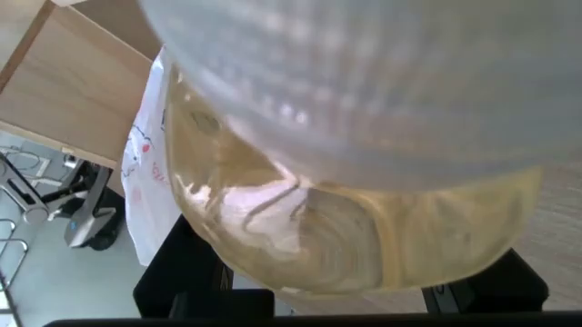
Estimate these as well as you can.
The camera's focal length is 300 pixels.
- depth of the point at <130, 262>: 165 cm.
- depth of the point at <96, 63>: 68 cm.
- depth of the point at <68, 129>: 68 cm.
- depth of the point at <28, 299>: 203 cm.
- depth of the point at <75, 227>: 163 cm.
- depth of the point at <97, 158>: 73 cm.
